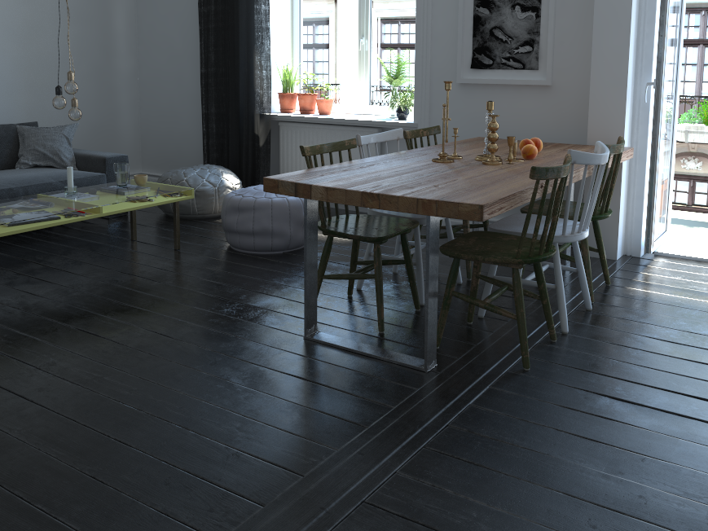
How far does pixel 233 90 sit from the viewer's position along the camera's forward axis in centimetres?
604

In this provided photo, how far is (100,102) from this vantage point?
6587 mm

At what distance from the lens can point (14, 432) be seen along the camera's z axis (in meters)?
2.45

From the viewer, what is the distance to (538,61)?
15.2 feet

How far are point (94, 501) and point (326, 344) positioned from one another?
1.27m

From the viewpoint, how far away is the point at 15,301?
368 cm

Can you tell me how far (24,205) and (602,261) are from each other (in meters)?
8.93

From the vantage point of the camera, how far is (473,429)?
2.48m

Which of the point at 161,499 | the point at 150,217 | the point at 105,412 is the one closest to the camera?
the point at 161,499

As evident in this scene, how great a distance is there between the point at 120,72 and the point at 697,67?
9.39 meters

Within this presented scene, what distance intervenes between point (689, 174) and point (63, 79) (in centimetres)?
1009

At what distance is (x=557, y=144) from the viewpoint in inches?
175

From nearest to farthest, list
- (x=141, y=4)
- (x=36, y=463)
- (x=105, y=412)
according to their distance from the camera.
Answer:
(x=36, y=463) < (x=105, y=412) < (x=141, y=4)

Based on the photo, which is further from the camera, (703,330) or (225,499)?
(703,330)

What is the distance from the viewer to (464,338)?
3.25m

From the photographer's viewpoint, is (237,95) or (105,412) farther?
(237,95)

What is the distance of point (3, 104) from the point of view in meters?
5.83

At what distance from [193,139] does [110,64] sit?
1.07 metres

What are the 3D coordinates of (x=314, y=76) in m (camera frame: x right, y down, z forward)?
(-0.36, -1.70, 6.29)

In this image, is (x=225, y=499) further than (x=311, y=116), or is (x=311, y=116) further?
(x=311, y=116)

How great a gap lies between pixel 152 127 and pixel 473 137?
3409mm

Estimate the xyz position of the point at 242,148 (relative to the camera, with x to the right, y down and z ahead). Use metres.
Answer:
(-0.96, -1.00, 6.08)

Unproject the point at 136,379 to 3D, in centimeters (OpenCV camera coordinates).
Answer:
(-83, 43, 284)
